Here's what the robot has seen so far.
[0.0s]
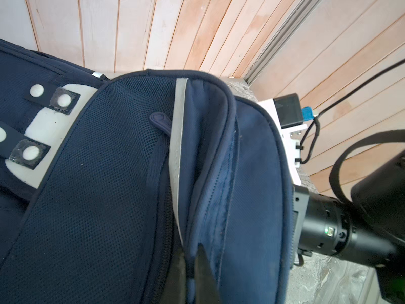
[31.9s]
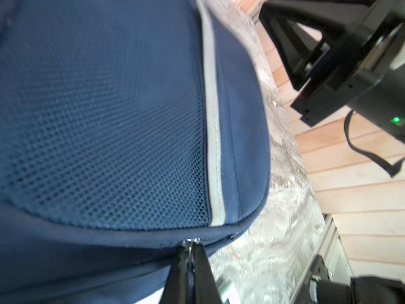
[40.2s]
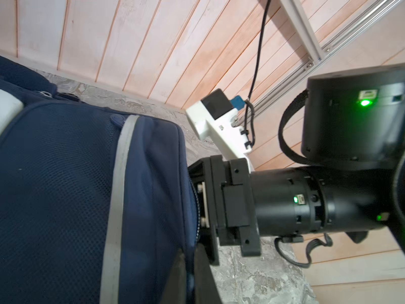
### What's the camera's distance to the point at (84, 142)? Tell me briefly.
The depth at the point at (84, 142) is 4.9 in.

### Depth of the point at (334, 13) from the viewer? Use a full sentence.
From the lens, the point at (334, 13) is about 21.5 in away.

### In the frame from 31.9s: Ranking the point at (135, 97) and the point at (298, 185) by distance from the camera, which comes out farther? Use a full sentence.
Checking the point at (135, 97) against the point at (298, 185), the farther from the camera turns out to be the point at (298, 185).

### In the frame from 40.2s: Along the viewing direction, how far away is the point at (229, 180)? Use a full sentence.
The point at (229, 180) appears at a camera distance of 5.1 in.

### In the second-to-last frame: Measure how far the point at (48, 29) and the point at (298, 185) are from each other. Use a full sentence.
The vector from the point at (48, 29) to the point at (298, 185) has a length of 22.5 in.

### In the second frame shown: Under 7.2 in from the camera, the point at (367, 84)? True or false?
True

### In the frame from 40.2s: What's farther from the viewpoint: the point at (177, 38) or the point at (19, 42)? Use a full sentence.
Looking at the point at (177, 38) and the point at (19, 42), the one further back is the point at (177, 38).

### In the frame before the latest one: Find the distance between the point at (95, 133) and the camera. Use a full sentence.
Along the camera's viewing axis, the point at (95, 133) is 2.5 in out.

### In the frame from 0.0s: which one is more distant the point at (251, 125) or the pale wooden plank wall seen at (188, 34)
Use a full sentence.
Between the pale wooden plank wall seen at (188, 34) and the point at (251, 125), the one that lies farther from the camera is the pale wooden plank wall seen at (188, 34).

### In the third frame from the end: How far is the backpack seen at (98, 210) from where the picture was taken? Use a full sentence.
The backpack seen at (98, 210) appears at a camera distance of 4.6 in.

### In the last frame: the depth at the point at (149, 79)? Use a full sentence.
Relative to the camera, the point at (149, 79) sits at a depth of 18.9 in.

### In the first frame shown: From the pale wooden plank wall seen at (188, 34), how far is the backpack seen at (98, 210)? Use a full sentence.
Measured point to point, the pale wooden plank wall seen at (188, 34) and the backpack seen at (98, 210) are 19.3 in apart.

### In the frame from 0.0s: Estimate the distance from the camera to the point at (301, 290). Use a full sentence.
Measured from the camera, the point at (301, 290) is 15.2 in away.

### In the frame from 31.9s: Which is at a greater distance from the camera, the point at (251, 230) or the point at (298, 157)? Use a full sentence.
Ranking the point at (251, 230) and the point at (298, 157) by depth, the farther comes out as the point at (298, 157).

